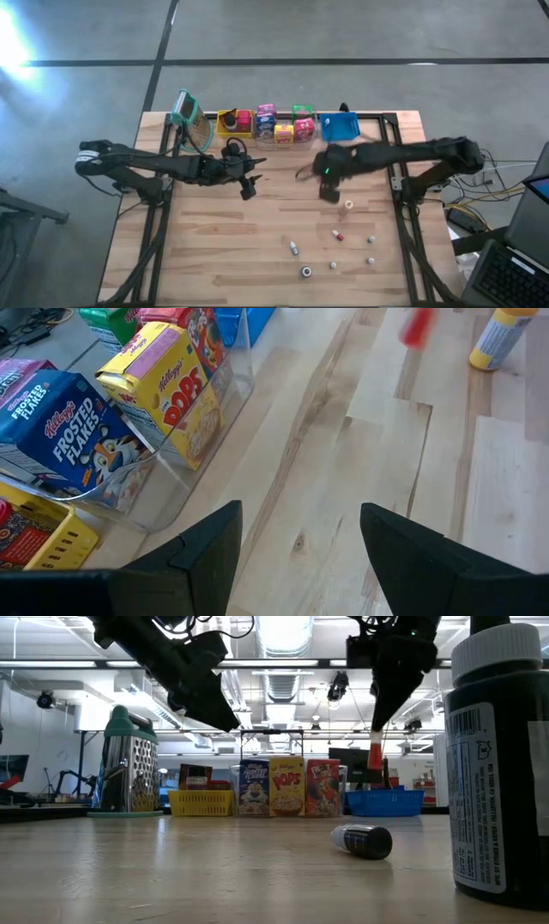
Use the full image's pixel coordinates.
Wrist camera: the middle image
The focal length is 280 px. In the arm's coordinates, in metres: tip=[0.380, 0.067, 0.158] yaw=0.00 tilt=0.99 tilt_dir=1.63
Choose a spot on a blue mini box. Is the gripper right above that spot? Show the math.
Blue mini box: pixel (64, 444)
Going straight down, the gripper lands at: (306, 593)
Error right in the image ~ -0.177 m
Error up in the image ~ 0.087 m
Image right, in the arm's axes = (cos(yaw), sin(yaw)) = (cos(0.00), sin(0.00)) = (1.000, 0.000)
Image up, in the arm's axes = (-sin(yaw), cos(yaw)) = (0.000, 1.000)
Move = error right * image right + error up * image up = -0.177 * (1.000, 0.000) + 0.087 * (0.000, 1.000) = (-0.177, 0.087) m
New position = tip + move = (0.380, 0.067) + (-0.177, 0.087) = (0.203, 0.154) m
Length of the move = sqrt((-0.177)**2 + 0.087**2) = 0.197 m
Lined up (within 0.02 m)? 0.197 >= 0.02, so no
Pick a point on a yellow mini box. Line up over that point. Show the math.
Yellow mini box: pixel (175, 390)
Going straight down, the gripper lands at: (306, 593)
Error right in the image ~ -0.101 m
Error up in the image ~ 0.142 m
Image right, in the arm's axes = (cos(yaw), sin(yaw)) = (cos(0.00), sin(0.00)) = (1.000, 0.000)
Image up, in the arm's axes = (-sin(yaw), cos(yaw)) = (0.000, 1.000)
Move = error right * image right + error up * image up = -0.101 * (1.000, 0.000) + 0.142 * (0.000, 1.000) = (-0.101, 0.142) m
New position = tip + move = (0.380, 0.067) + (-0.101, 0.142) = (0.279, 0.209) m
Length of the move = sqrt((-0.101)**2 + 0.142**2) = 0.174 m
Already lined up (within 0.02 m)? 0.174 >= 0.02, so no
